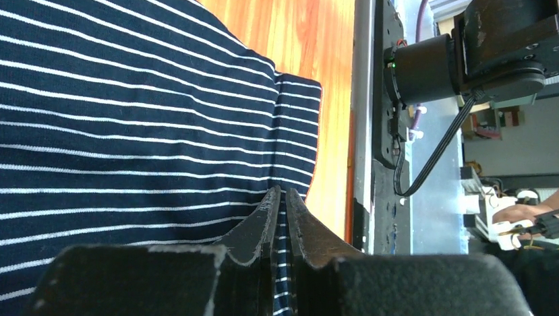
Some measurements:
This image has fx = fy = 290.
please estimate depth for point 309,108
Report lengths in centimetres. 17.2 centimetres
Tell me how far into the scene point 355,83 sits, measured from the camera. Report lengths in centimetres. 28.4 centimetres
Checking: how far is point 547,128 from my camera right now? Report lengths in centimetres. 412.1 centimetres
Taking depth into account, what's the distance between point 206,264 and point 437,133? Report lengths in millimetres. 557 millimetres
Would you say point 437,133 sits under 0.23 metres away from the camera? no
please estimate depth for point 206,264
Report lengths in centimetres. 3.4 centimetres
